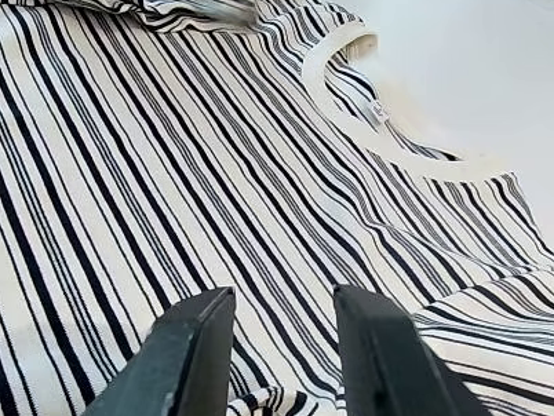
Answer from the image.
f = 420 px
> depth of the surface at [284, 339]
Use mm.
158 mm
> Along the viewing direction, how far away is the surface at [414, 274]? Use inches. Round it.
8 in
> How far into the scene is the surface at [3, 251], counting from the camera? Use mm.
155 mm
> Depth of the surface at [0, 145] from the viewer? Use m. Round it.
0.19 m
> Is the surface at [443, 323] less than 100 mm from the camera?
No
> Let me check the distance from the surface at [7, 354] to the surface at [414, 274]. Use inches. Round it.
7 in
